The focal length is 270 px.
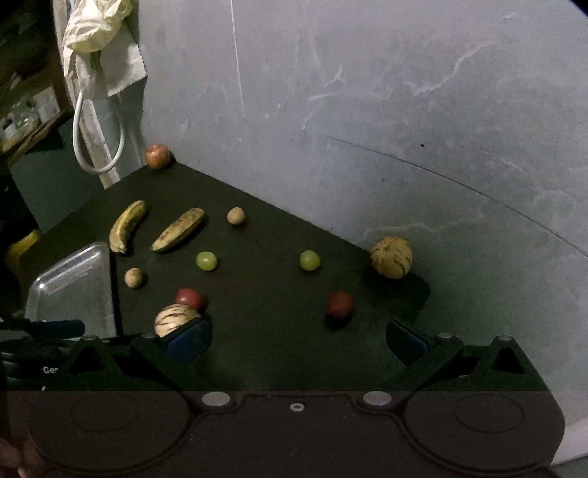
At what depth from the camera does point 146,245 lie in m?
0.404

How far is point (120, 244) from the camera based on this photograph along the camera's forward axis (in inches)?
14.53

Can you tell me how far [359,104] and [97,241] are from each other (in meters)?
0.494

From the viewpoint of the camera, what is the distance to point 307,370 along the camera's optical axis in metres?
0.263

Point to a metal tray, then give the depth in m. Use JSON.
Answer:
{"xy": [74, 291], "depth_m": 0.337}

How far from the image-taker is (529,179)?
17.9 centimetres

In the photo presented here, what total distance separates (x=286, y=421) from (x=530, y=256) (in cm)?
30.3

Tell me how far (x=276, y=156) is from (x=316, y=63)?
16.1 cm

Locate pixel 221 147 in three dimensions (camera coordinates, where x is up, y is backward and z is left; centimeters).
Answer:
(19.1, -46.4, 14.1)

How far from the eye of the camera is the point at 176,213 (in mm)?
458

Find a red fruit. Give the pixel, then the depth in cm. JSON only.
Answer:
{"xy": [189, 298], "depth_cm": 29.9}

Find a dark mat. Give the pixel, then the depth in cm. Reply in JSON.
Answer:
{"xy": [265, 331], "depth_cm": 29.7}

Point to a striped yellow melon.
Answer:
[175, 319]

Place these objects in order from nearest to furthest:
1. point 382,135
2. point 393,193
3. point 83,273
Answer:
point 382,135 → point 393,193 → point 83,273

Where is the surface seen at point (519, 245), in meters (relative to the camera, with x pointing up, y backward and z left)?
(0.007, -0.221, -0.234)

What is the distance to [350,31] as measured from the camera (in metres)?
0.205

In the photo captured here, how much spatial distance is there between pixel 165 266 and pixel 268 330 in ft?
0.617

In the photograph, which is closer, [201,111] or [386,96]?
[386,96]

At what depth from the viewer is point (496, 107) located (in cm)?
16.7

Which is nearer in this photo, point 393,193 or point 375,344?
point 375,344

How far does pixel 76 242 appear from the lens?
42.2cm
